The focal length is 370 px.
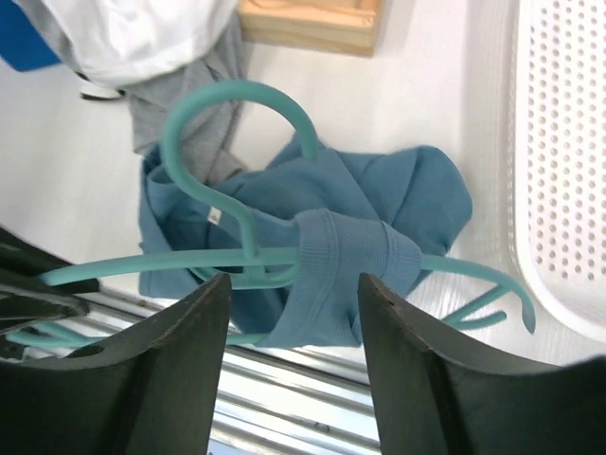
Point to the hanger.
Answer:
(171, 144)

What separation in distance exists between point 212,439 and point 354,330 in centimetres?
24.9

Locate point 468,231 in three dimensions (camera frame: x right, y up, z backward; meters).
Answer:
(0.158, -0.001, -0.353)

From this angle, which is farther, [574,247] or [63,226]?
[63,226]

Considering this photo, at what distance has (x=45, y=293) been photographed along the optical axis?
188mm

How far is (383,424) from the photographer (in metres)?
0.106

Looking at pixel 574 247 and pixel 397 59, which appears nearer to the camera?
pixel 574 247

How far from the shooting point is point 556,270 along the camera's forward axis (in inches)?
13.13

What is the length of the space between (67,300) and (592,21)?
1.592 feet

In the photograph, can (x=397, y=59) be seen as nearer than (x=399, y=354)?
No

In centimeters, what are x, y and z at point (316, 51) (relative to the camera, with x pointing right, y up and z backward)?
(1.5, 19.1, -39.4)

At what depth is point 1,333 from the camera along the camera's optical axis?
20.1 cm

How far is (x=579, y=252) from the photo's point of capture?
33.2 centimetres

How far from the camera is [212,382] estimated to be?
11.9 centimetres

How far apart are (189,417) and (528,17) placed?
1.124 ft

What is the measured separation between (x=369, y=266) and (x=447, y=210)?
0.165 meters

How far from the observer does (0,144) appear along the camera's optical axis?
45.4cm

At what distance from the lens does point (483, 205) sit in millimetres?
353
